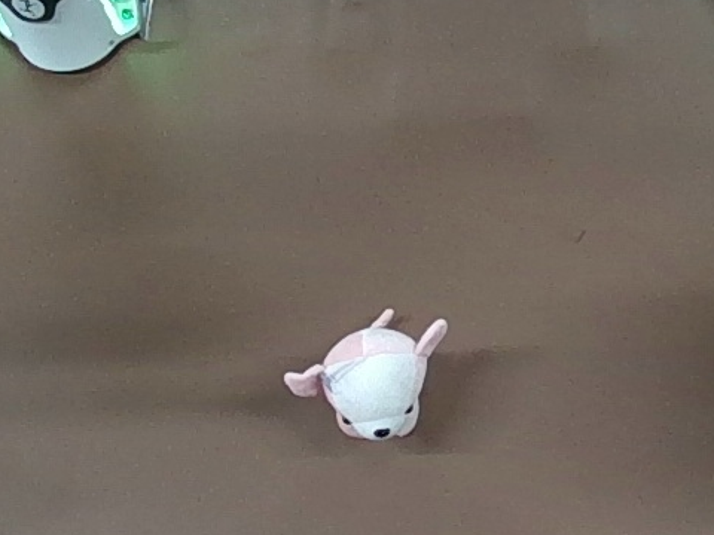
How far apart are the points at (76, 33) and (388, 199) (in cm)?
45.5
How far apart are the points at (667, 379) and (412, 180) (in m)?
0.40
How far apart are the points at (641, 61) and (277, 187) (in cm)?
50.2
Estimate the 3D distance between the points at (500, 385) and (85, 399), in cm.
48.0
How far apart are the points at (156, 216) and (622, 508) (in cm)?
66.5
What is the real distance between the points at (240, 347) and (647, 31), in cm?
67.6
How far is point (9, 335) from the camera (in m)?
1.16
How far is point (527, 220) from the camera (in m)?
1.21
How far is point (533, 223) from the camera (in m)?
1.21
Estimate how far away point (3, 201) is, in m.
1.23
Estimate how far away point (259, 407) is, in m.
1.13
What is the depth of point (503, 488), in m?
1.09
